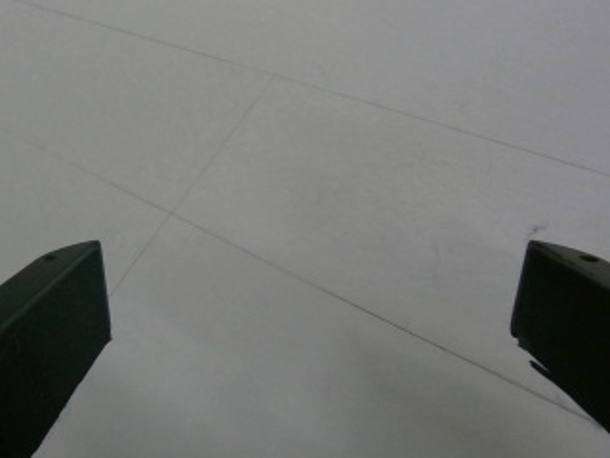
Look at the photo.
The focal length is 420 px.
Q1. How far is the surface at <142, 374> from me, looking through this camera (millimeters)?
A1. 152

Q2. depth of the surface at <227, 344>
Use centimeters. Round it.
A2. 16

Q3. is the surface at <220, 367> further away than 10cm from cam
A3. yes

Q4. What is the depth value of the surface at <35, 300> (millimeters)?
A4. 62

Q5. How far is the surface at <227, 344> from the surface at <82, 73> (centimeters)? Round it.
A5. 19

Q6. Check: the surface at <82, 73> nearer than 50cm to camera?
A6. yes

